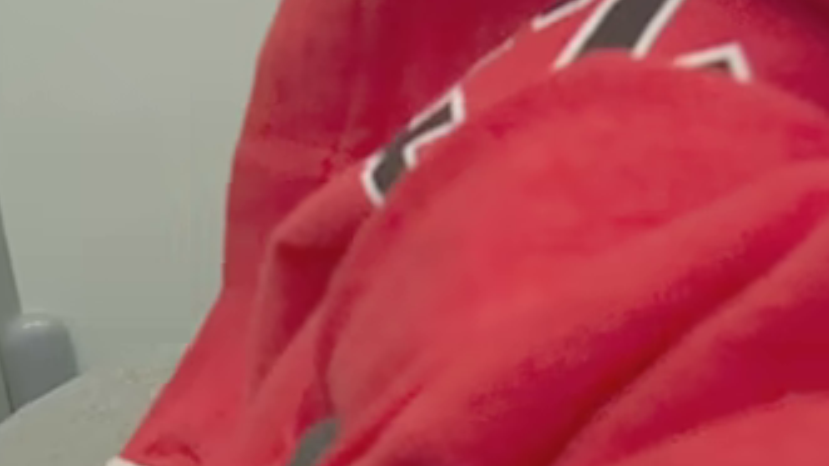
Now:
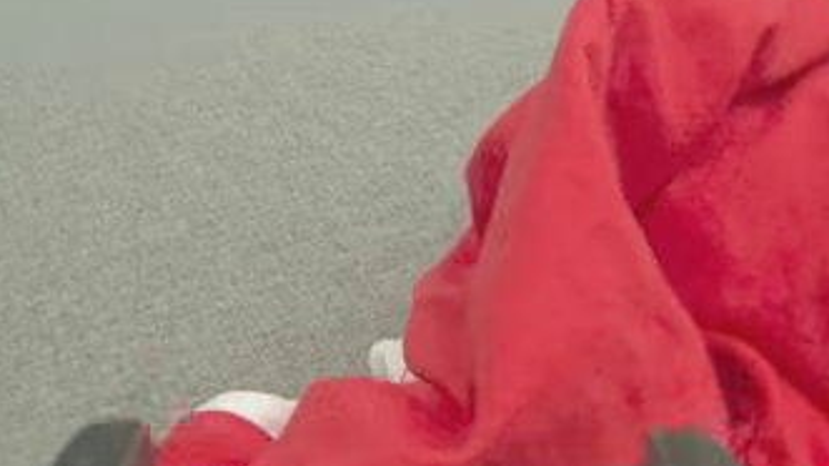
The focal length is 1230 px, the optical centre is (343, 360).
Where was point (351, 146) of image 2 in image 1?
hidden
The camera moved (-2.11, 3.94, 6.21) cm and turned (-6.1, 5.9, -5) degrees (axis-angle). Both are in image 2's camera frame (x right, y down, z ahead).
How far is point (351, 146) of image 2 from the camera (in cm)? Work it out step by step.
In image 1: hidden, so can't triangulate
Depth by eye ≈ 33.7 cm
